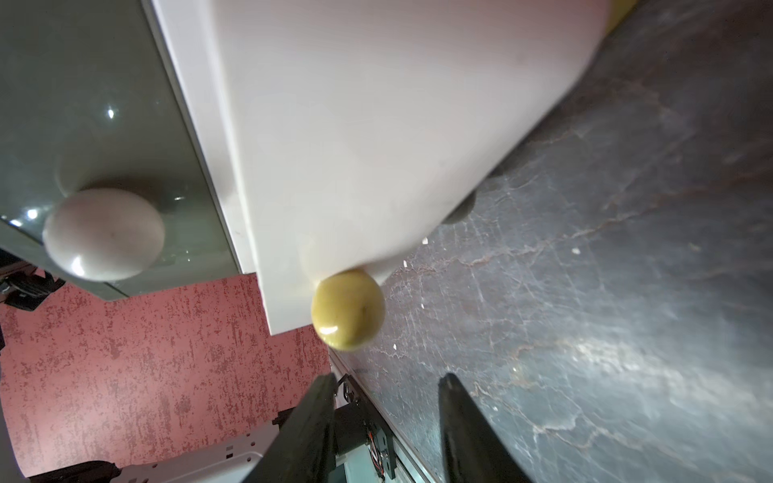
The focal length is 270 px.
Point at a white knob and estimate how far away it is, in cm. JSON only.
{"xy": [103, 234], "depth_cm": 8.3}
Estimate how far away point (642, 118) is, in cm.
10.0
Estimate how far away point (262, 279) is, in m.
0.12
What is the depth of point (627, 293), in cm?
11.3
